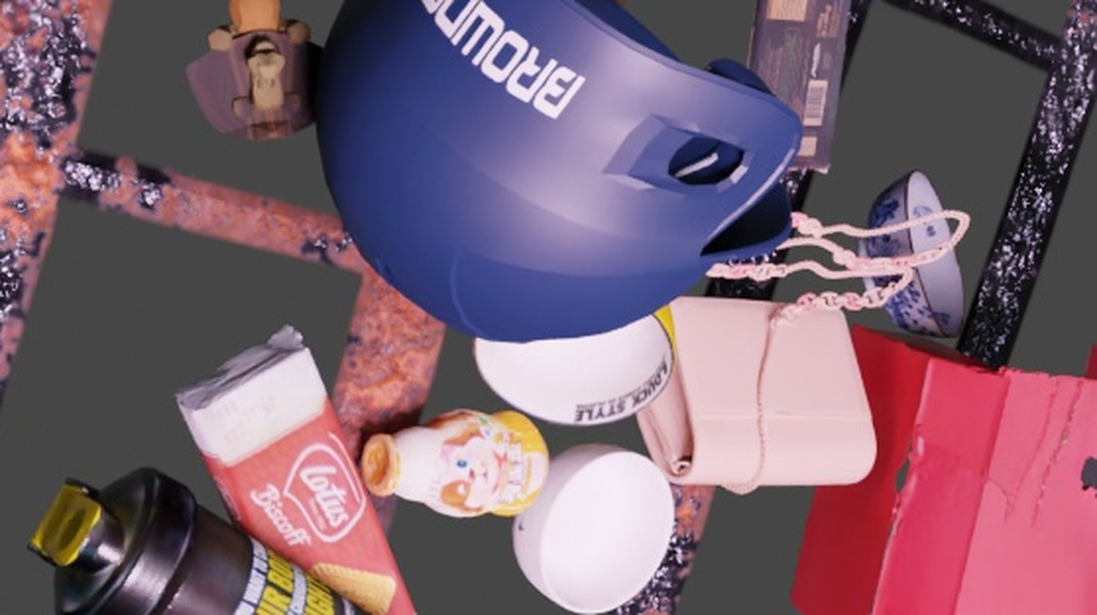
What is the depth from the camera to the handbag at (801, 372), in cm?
109.1
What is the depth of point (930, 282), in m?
1.183
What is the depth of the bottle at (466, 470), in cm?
105.5
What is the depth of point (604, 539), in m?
1.101
